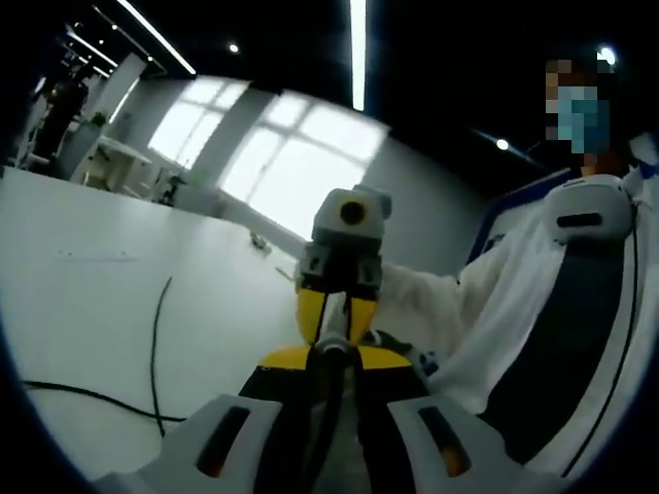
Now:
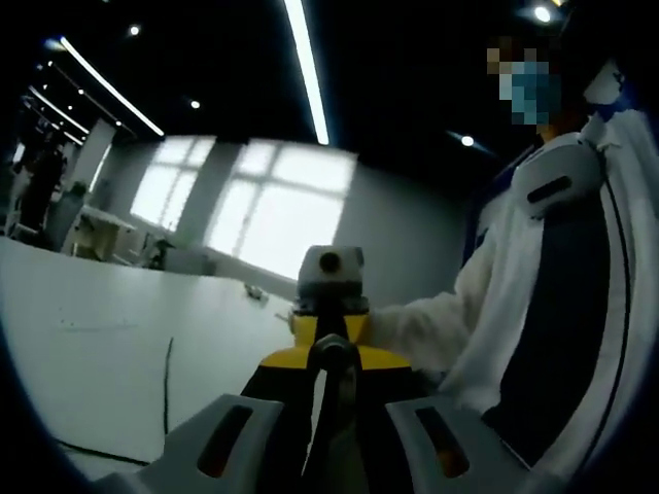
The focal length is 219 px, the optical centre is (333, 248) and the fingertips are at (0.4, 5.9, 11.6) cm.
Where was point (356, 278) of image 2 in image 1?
[377, 235]
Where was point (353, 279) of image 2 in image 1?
[373, 236]
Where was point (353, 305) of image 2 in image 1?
[366, 273]
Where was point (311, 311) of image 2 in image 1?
[320, 274]
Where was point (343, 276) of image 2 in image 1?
[363, 230]
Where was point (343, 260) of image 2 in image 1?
[367, 211]
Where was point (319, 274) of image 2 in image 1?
[339, 222]
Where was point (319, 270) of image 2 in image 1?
[339, 218]
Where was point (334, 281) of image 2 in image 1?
[353, 233]
